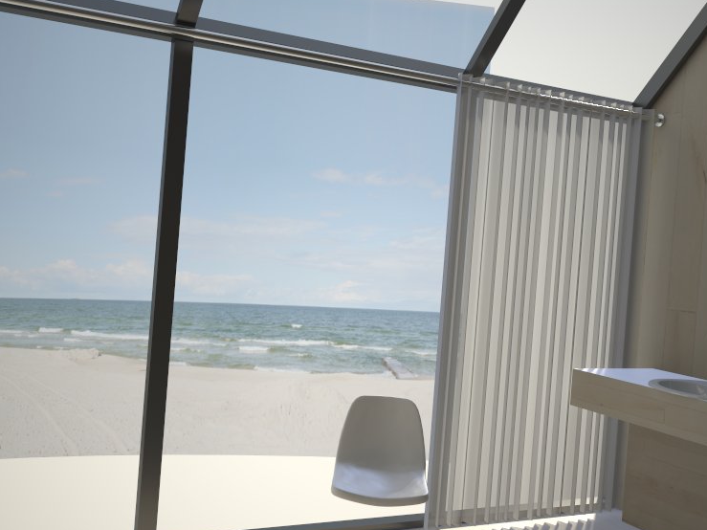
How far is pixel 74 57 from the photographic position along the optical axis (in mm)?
12914

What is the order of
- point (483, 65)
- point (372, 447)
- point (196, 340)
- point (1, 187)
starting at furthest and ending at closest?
point (196, 340) > point (1, 187) > point (483, 65) > point (372, 447)

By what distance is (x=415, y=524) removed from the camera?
395cm

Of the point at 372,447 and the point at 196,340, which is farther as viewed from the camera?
the point at 196,340

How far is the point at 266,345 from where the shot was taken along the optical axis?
1405cm

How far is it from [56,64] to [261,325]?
16.9ft

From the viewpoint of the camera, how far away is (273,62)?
1388cm

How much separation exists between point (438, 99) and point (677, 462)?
1105cm

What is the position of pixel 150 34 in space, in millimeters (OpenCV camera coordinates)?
(-792, -899, 3301)

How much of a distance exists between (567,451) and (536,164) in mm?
1445

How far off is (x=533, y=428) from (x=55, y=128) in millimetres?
10683

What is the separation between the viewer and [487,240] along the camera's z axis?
396 centimetres

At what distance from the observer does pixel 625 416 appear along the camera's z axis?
149 inches

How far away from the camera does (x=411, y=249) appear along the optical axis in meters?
14.4

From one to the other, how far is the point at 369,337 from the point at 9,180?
6.18 metres

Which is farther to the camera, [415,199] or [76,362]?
[415,199]

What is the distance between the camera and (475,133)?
12.7 ft

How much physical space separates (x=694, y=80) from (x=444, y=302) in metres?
1.73

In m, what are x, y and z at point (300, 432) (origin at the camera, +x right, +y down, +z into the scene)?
(-0.88, 2.80, 14.24)

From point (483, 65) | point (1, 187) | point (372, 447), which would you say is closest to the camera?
point (372, 447)

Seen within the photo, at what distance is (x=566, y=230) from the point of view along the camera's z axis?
4147mm

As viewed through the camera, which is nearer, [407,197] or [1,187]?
[1,187]

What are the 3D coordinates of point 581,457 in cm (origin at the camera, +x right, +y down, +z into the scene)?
(114, 97, 426)
